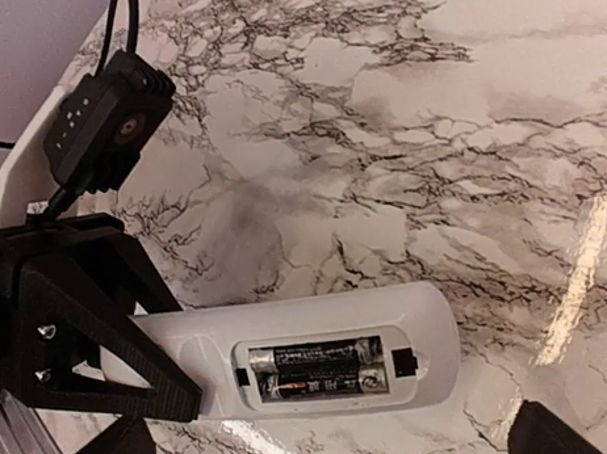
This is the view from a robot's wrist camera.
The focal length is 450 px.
### From where this photo was taken, how far away is pixel <149, 394>?
15 cm

### From where this photo was taken, how far away is the slim white remote control located at <308, 360>?
14 cm

### From where this photo was taken, how far away is pixel <262, 424>?
23 cm

